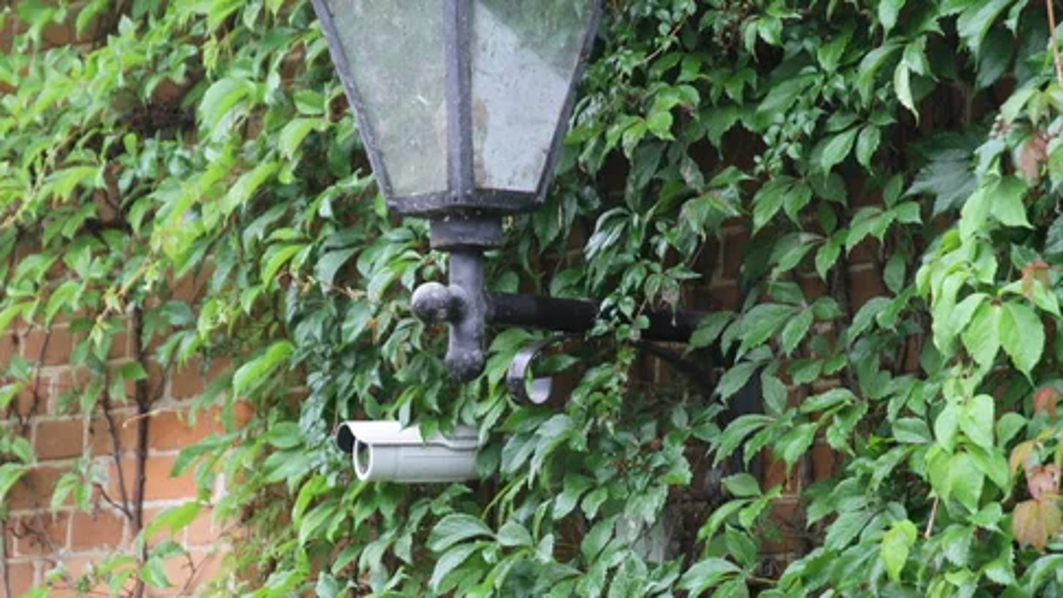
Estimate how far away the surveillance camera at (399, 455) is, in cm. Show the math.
Opposite edges: (335, 441), (480, 449)
Physical span ~ 22.8 cm
Span in the image = sqrt((480 - 335)**2 + (449 - 441)**2) = 145 px
Focal length ~ 4120 px
Distance = focal length * physical span / span in the image = 4120 * 22.8 / 145 = 647.8 cm
